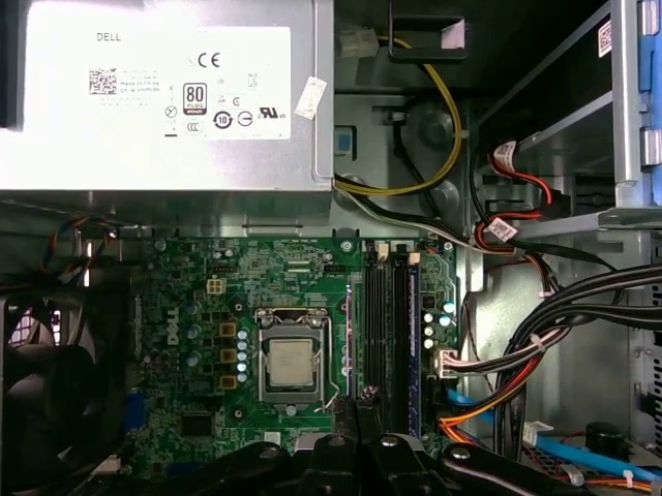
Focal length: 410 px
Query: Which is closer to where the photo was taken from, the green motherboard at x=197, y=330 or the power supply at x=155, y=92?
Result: The power supply
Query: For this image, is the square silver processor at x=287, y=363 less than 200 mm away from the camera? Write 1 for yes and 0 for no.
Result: 0
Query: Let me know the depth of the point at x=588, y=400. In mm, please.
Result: Around 315 mm
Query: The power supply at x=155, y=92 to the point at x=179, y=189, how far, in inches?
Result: Around 1.5 in
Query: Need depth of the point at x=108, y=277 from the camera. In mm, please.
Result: Around 248 mm
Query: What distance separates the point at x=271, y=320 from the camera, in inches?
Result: Around 11.3 in
